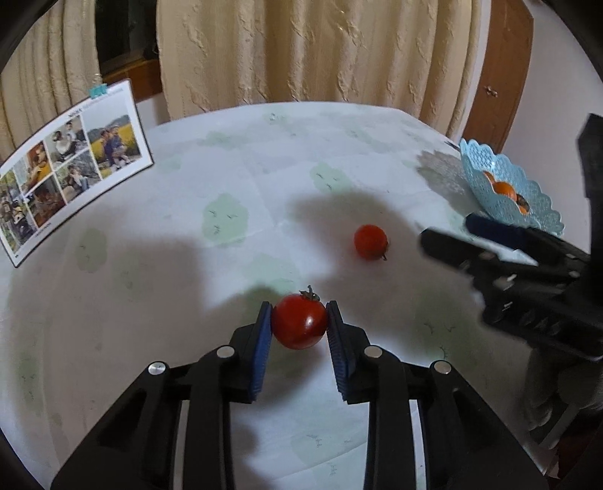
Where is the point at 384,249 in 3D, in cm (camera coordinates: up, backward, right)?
(0.0, -16.8, 6.5)

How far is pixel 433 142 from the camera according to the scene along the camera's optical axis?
1.252 ft

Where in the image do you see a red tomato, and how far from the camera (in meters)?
(300, 321), 0.105 meters

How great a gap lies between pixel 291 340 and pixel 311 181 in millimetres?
185

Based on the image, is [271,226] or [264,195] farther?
[264,195]

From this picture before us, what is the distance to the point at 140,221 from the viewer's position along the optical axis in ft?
0.65

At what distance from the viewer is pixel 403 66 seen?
58.0cm

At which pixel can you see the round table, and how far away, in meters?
(226, 211), 0.210 meters

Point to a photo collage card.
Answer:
[72,166]

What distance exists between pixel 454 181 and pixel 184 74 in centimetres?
64.7

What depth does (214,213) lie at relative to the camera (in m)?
0.21

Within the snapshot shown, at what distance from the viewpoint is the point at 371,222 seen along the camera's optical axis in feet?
0.69

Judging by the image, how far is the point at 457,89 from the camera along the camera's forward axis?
641mm

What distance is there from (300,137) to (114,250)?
28.9 cm

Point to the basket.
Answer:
(505, 188)

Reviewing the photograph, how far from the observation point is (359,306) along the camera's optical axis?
0.15 meters

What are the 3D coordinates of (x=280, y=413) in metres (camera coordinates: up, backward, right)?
(-0.093, -0.107, -0.010)

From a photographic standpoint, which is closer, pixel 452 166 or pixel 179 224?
pixel 179 224

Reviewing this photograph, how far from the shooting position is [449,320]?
0.15 meters

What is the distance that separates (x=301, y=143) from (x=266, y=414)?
32.0 centimetres

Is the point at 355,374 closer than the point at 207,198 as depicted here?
Yes
